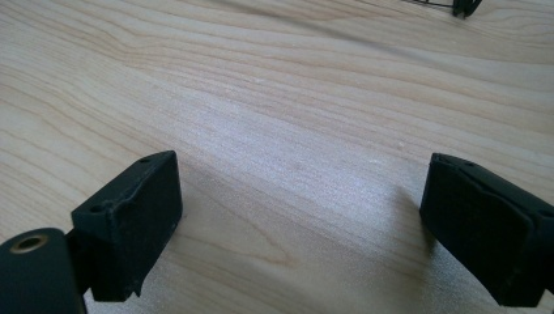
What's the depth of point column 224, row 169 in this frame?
10.8 cm.
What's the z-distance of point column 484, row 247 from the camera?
6.7 cm.
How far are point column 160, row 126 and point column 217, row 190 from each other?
3.8 cm.
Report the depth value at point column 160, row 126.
11.6 cm.
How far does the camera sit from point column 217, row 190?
10.4 cm.
